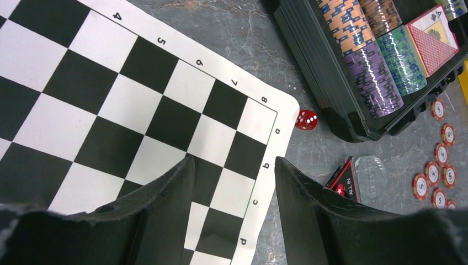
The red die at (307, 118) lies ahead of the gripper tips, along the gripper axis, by 89 mm.
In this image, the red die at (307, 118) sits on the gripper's right.
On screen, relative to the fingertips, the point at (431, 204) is lower.
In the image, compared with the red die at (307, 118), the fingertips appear lower.
